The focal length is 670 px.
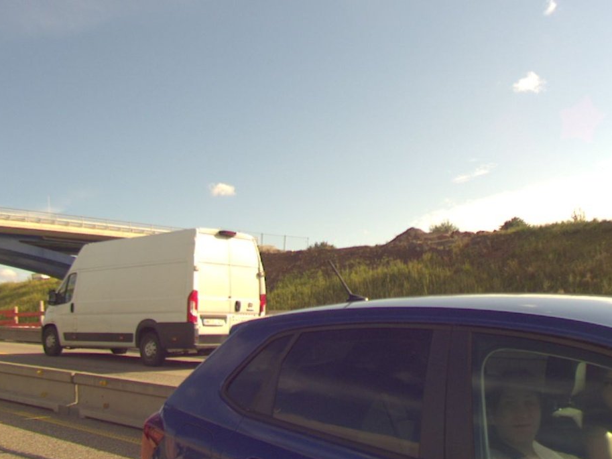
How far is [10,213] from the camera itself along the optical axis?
55.6 m

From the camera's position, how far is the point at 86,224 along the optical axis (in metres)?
60.6

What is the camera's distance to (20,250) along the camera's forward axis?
2291 inches

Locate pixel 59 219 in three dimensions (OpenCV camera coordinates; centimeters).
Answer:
(-2125, -67, 5862)

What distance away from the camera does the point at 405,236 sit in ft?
210

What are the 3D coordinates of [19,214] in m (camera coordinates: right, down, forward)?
(-23.48, -1.06, 55.99)

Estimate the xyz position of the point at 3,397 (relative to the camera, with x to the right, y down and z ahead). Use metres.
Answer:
(-4.09, 2.22, 9.04)

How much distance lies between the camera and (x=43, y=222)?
191ft

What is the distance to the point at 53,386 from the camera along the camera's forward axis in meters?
8.41

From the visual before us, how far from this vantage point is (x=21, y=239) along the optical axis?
2294 inches

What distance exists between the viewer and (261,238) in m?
11.8

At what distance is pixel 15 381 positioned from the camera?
901 centimetres
